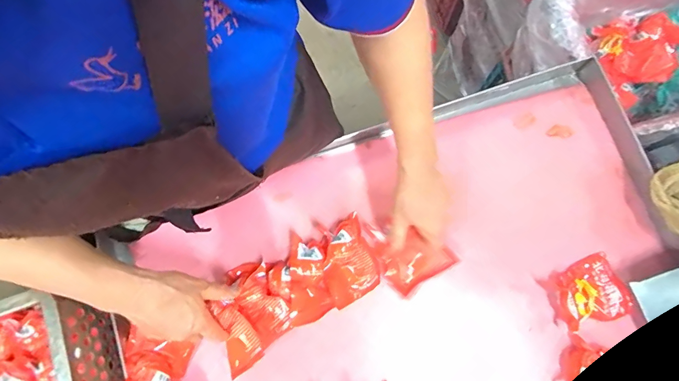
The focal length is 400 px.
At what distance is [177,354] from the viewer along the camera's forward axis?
58.3cm

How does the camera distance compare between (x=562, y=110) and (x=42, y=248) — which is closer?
(x=42, y=248)

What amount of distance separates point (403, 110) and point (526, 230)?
32.0cm

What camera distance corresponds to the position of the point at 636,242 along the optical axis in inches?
22.98

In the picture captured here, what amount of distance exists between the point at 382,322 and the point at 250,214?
0.26 metres

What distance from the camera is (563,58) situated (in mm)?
692

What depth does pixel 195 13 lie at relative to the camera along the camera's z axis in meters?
0.17

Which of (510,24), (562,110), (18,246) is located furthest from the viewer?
(510,24)

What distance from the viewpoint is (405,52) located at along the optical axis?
0.39 m

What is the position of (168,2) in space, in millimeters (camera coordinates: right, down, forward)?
(-71, -78, 166)

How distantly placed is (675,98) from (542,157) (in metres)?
0.45

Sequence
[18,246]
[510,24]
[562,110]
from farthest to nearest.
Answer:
1. [510,24]
2. [562,110]
3. [18,246]

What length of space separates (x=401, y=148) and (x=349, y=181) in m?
0.19

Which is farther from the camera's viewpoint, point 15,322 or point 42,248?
point 15,322

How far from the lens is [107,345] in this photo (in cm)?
58.4

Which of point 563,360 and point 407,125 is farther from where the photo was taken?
point 563,360

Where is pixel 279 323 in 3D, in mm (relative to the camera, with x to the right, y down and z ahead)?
(-84, 185, 561)

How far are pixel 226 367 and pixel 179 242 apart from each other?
0.20 metres

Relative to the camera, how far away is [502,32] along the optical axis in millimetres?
1123

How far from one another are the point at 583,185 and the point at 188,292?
1.903 feet

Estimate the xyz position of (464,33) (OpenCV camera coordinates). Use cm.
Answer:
(41.0, -51.7, 131.8)

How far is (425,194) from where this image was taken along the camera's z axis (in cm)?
50.5

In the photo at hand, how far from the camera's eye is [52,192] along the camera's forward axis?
229mm
